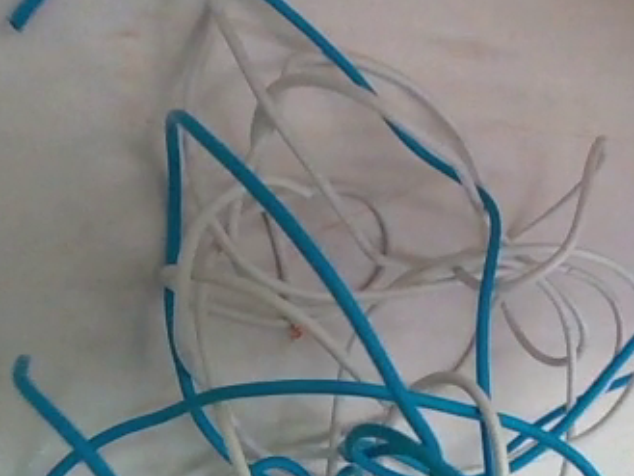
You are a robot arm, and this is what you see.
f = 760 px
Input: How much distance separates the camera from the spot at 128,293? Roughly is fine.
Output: 123 millimetres
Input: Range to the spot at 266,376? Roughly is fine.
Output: 136 millimetres
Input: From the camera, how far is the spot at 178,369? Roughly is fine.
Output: 127 millimetres
